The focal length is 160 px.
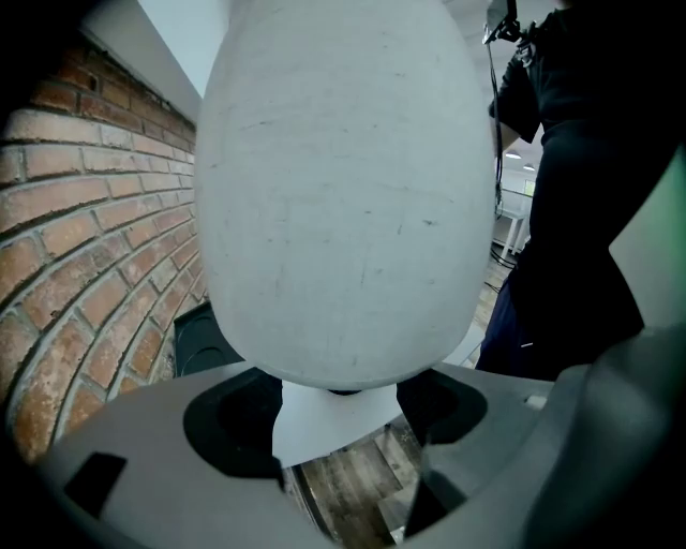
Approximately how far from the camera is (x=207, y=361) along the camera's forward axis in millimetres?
191

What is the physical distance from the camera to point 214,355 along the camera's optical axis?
20.3 centimetres

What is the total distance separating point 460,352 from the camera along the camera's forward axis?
250 mm

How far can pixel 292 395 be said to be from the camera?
224 millimetres

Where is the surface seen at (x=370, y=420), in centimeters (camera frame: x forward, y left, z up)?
(18.6, -4.0, -20.6)

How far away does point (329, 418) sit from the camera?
192mm

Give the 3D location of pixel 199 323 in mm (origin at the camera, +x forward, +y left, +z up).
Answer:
(263, 290, -95)

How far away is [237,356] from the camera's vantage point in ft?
0.667

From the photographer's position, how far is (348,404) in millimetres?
208

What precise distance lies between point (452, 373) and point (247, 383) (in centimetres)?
8.2

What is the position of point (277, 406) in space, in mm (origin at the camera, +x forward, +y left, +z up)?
(70, 35, -70)

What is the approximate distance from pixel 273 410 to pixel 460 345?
1.099 ft

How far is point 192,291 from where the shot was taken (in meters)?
0.400

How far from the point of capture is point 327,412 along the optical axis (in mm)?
201
